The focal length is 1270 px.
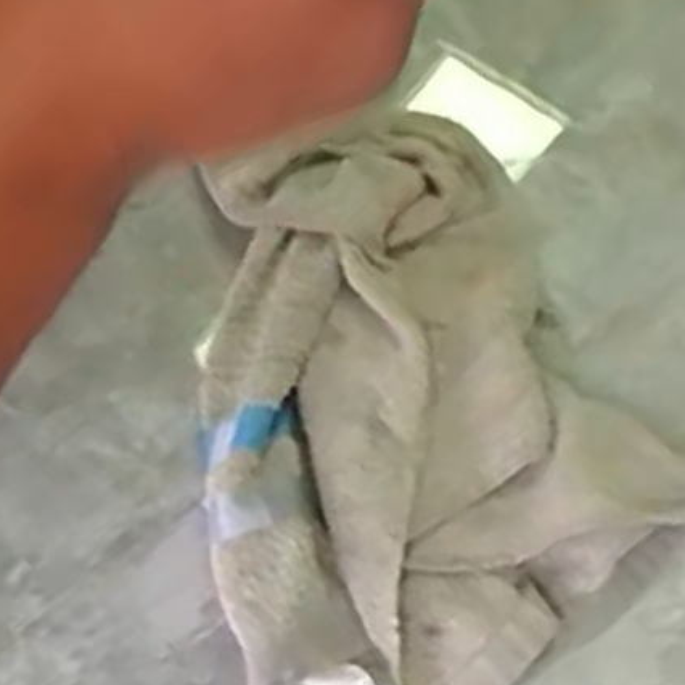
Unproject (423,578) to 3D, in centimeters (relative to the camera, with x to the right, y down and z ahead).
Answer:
(3.4, 10.0, 53.3)

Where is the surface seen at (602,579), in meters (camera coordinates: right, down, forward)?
(0.110, 0.101, 0.538)

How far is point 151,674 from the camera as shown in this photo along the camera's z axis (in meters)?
0.526

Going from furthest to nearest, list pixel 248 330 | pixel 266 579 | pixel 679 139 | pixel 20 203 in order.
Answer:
pixel 679 139 → pixel 248 330 → pixel 266 579 → pixel 20 203

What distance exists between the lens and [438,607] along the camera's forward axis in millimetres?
529

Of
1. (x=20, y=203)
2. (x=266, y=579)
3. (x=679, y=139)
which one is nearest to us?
(x=20, y=203)

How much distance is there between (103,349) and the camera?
58.6cm

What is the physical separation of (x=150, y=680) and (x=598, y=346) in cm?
25.6

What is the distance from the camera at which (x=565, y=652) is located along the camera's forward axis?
539 mm

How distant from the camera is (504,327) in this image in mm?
572

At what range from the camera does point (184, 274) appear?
604mm

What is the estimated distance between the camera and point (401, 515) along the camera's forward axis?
0.532 meters

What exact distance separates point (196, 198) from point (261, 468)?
0.156m

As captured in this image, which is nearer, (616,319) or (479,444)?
(479,444)

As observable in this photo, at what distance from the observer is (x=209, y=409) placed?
1.831 ft

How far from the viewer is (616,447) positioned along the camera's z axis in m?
0.549

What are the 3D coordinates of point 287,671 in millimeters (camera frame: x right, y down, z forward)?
(-23, 136, 515)

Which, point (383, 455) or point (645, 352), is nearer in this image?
point (383, 455)

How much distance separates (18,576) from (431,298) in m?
0.221

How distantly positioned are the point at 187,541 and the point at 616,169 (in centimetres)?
28.3

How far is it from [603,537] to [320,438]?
5.05 inches

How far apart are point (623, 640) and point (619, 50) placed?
1.002 feet
